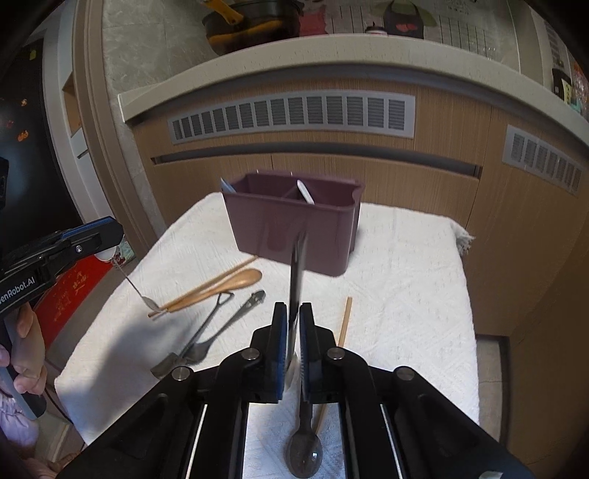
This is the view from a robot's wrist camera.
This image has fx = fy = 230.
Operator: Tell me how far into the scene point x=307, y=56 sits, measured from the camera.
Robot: 0.279 metres, roughly.
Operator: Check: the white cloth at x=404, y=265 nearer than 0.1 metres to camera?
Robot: nope
